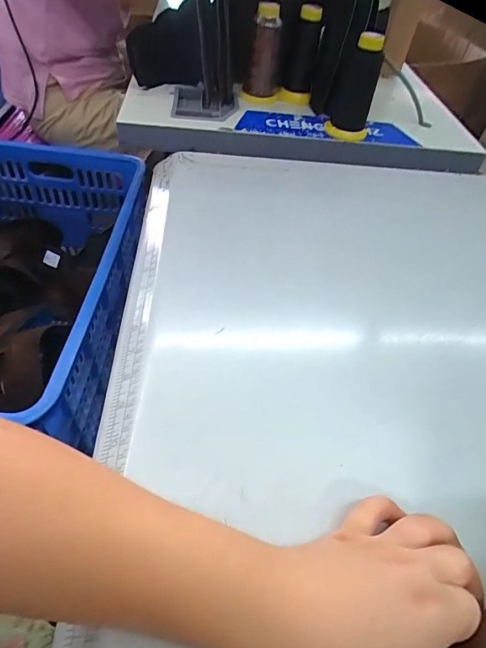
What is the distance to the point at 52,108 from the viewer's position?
34.49 inches

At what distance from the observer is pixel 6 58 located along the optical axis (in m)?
0.808

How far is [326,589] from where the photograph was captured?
0.188 metres

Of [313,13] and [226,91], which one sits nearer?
[313,13]

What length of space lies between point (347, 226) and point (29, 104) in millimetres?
740

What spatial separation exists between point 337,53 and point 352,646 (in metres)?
0.682

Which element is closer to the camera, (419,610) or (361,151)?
(419,610)

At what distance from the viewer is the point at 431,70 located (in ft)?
4.132

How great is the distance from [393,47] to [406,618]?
2.823 feet

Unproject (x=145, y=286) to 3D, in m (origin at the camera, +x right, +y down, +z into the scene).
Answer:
(-0.096, -0.037, 0.391)

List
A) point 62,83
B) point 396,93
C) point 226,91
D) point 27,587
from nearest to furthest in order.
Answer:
point 27,587
point 226,91
point 396,93
point 62,83

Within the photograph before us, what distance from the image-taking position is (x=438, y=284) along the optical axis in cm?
114.9

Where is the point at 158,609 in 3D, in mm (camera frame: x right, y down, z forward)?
(-39, 130, 180)

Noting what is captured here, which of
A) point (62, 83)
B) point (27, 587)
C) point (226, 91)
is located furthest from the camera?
point (62, 83)

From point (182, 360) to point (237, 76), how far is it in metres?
0.944

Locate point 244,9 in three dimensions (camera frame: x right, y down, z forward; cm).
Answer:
(0.2, -42.0, 53.0)

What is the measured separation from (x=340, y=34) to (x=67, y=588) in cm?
69.9

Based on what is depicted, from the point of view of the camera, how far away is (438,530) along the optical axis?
0.787ft

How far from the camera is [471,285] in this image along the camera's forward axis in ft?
3.904

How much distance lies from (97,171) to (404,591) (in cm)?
83.0

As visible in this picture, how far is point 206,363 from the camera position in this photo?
4.544 ft

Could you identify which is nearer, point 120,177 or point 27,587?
point 27,587

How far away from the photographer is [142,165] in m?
0.752
